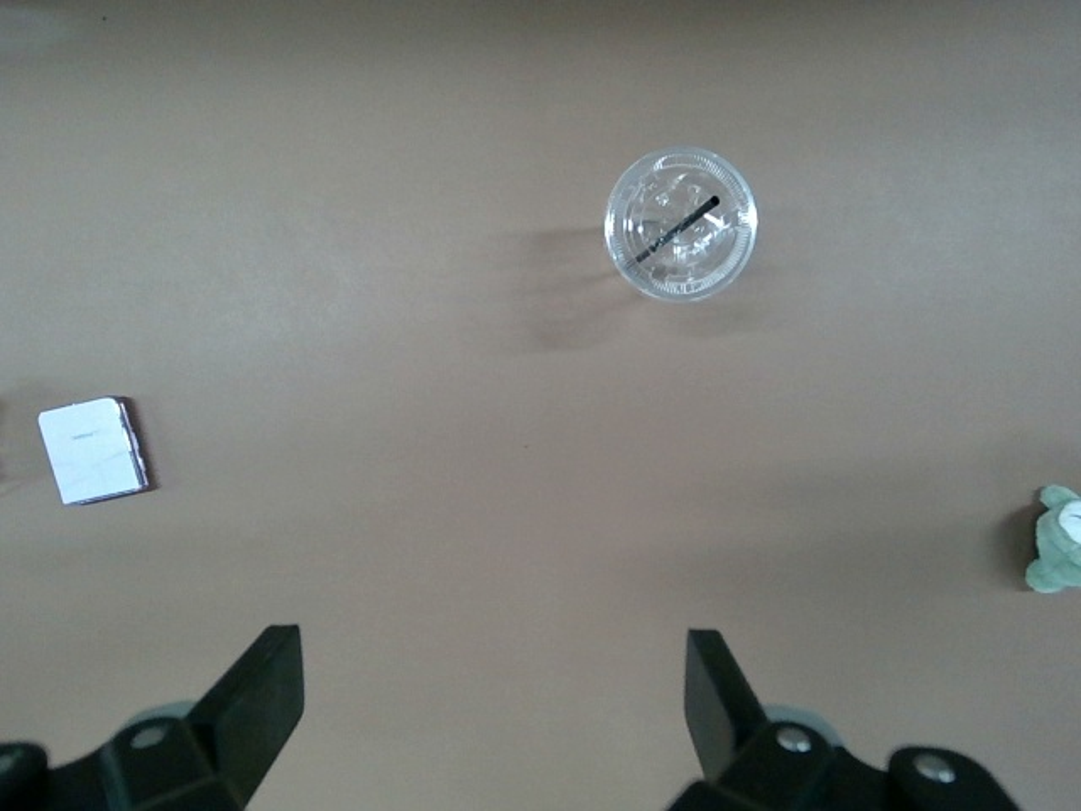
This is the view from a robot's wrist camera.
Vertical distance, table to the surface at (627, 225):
14cm.
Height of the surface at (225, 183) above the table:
0cm.
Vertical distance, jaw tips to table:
42cm.
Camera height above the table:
57cm.
